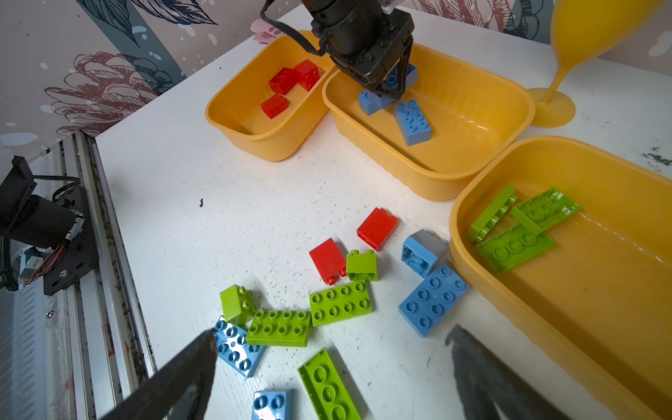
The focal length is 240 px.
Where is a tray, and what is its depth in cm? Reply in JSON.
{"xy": [586, 298], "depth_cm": 21.6}
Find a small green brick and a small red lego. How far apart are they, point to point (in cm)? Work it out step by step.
Small green brick: at (276, 328), depth: about 24.2 cm
Small red lego: at (379, 225), depth: about 27.7 cm
Gap in the image plane: about 14.8 cm
Depth gap = 27.7 - 24.2 = 3.5 cm
Total distance = sqrt(gap in the image plane^2 + depth gap^2) = sqrt(14.8^2 + 3.5^2) = 15.2 cm
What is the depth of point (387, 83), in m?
0.308
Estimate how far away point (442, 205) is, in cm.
28.9
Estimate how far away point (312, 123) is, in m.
0.382
